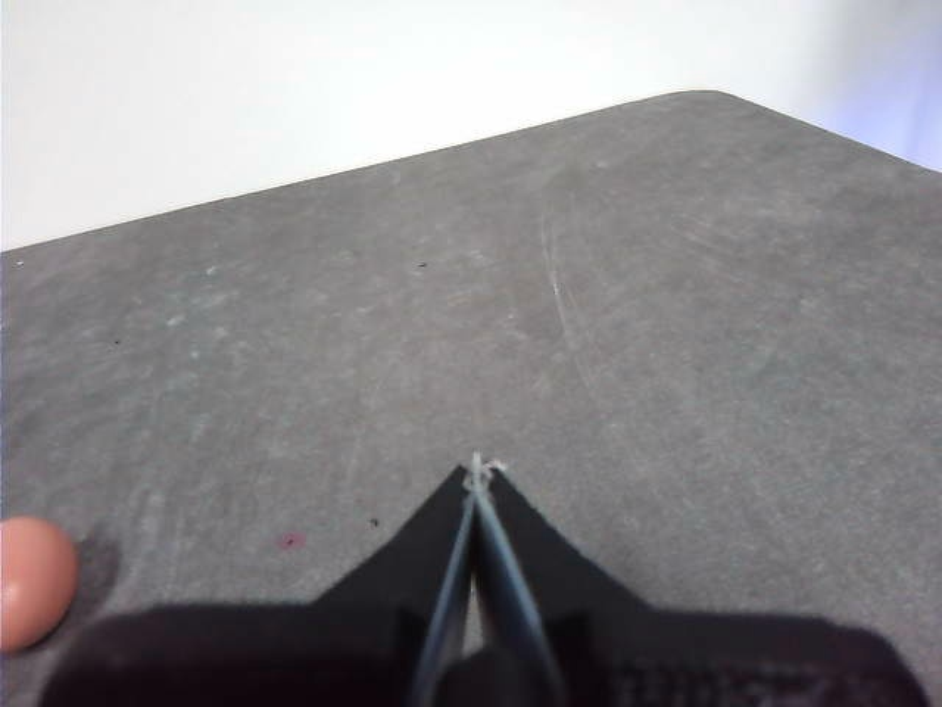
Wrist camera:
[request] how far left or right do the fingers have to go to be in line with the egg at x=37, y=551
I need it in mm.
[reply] From here, 177 mm left.
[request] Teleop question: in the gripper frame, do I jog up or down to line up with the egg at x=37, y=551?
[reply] You'd move down.
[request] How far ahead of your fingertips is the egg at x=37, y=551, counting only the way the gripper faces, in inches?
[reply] Roughly 4.5 in ahead of the tips.
